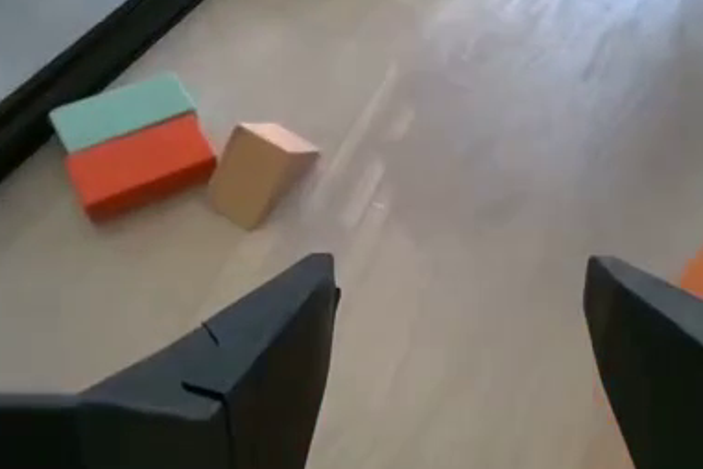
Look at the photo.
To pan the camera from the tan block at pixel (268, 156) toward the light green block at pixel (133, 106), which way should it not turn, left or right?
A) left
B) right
B
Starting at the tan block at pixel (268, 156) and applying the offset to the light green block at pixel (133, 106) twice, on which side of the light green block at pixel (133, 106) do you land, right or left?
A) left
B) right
A
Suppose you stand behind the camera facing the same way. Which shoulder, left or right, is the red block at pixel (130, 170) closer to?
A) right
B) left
B
